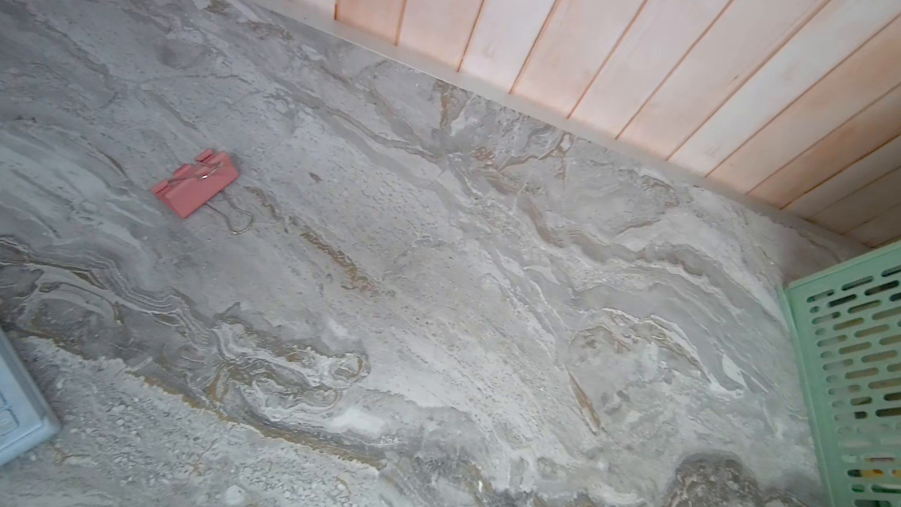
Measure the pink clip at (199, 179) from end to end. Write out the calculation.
True span ≈ 5.1 cm
Endpoints: (167, 204), (229, 156)
Apparent span = √((229 − 167)² + (204 − 156)²) = 78 px
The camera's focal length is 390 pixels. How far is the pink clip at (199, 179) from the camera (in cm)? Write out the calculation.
Distance = focal length × true span ÷ apparent span = 390 × 5.1 ÷ 78 = 25.5 cm
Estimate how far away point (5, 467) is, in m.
0.205
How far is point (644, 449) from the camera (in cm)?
33.0
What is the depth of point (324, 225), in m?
0.305
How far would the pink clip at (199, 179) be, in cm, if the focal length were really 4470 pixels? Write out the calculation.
Distance = focal length × true span ÷ apparent span = 4470 × 5.1 ÷ 78 = 292.3 cm
